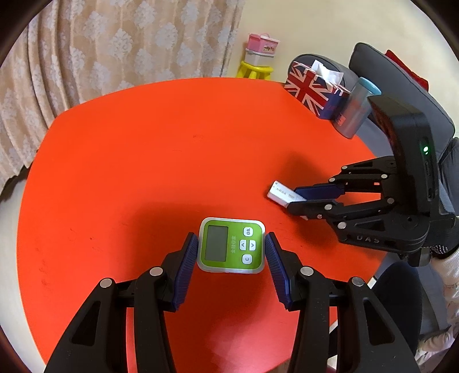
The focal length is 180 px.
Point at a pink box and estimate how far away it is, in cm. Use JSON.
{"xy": [262, 46], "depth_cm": 99.2}
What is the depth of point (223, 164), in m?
0.220
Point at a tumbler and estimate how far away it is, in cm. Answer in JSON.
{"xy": [355, 110], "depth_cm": 29.8}
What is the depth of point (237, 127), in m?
0.272
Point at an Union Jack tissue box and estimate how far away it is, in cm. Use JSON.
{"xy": [311, 92], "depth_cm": 36.0}
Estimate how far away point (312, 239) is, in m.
0.184
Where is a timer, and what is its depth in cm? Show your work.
Pixel: (231, 249)
Edges: (230, 273), (232, 218)
Span in the image = sqrt((232 - 230)^2 + (273 - 218)^2) = 55 px
Actual span ≈ 3.9 cm
Depth = focal length * actual span / span in the image = 180 * 3.9 / 55 = 12.8 cm
